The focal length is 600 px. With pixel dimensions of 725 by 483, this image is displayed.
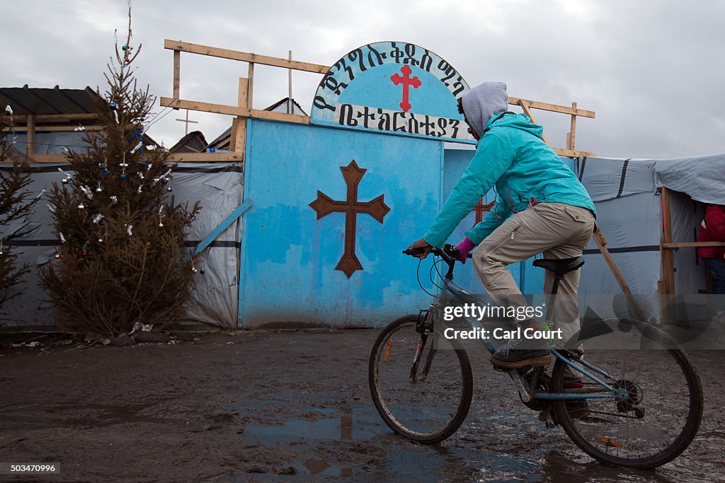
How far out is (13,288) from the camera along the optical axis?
755 cm

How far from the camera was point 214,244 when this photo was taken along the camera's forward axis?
7785 mm

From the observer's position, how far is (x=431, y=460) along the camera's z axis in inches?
123

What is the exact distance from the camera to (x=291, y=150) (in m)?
8.16

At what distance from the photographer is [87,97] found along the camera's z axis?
29.1ft

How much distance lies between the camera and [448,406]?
3.37 m

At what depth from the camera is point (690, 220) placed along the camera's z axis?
942 centimetres

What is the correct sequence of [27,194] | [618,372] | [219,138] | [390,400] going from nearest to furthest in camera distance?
[618,372]
[390,400]
[27,194]
[219,138]

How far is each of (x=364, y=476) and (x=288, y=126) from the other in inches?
238

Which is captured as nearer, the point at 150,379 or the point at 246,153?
the point at 150,379

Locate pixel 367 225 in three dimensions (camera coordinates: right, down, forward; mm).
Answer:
(65, -221, 8508)

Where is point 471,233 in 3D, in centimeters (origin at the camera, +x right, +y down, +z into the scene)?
(71, -6, 392)

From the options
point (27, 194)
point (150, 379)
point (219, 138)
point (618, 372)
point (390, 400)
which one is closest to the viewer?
point (618, 372)

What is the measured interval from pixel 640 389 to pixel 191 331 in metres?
5.83

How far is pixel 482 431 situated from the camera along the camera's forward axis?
3.65 metres

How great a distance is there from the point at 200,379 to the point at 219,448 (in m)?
1.79

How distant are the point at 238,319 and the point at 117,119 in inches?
113

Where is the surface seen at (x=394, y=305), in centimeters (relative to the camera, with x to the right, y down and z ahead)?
(46, 93, 862)

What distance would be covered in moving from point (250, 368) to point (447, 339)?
8.06ft

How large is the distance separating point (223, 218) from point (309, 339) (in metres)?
1.98

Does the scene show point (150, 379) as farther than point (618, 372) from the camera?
Yes

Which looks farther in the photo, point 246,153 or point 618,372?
point 246,153

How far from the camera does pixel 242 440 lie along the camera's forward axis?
11.0ft
